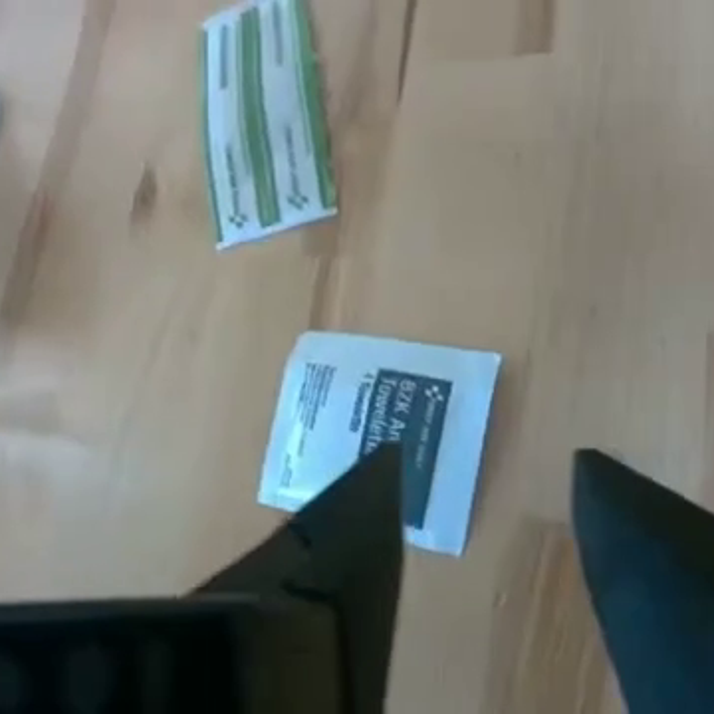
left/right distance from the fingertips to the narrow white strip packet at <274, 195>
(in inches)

left 2.3 inches

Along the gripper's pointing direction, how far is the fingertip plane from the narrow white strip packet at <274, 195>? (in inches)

4.0 inches

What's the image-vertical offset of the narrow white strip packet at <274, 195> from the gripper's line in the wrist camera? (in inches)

up 1.4 inches

